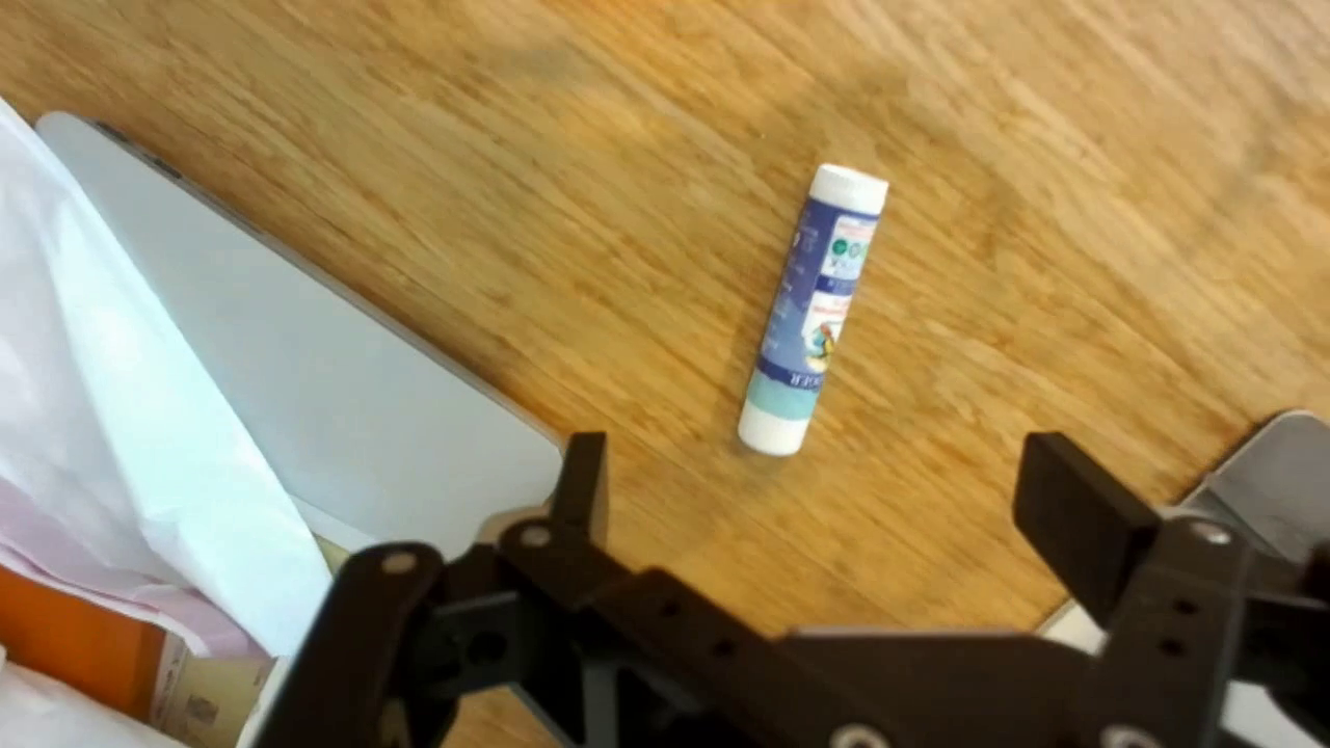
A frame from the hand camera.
The longest side of the small tube at (813, 301) is approximately 102mm.
The span of the small tube at (813, 301) from edge to edge is 24mm.
In this image, the depth of the small tube at (813, 301) is roughly 250mm.
The distance of the small tube at (813, 301) from the wooden shelf at (987, 239) is about 60mm.
